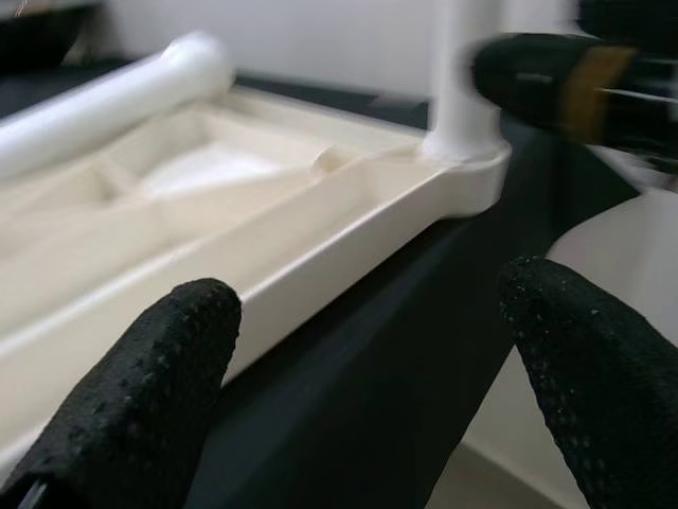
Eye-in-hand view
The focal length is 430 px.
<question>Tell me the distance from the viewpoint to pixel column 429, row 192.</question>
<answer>Approximately 26.5 centimeters.</answer>
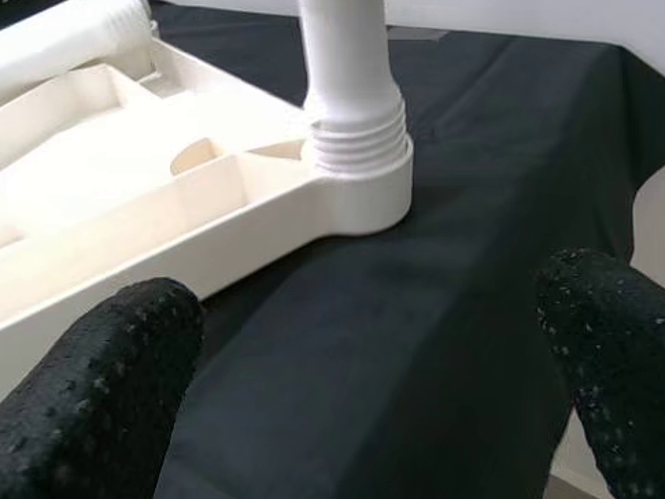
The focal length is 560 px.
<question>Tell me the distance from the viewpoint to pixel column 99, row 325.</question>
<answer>Approximately 7.6 centimeters.</answer>
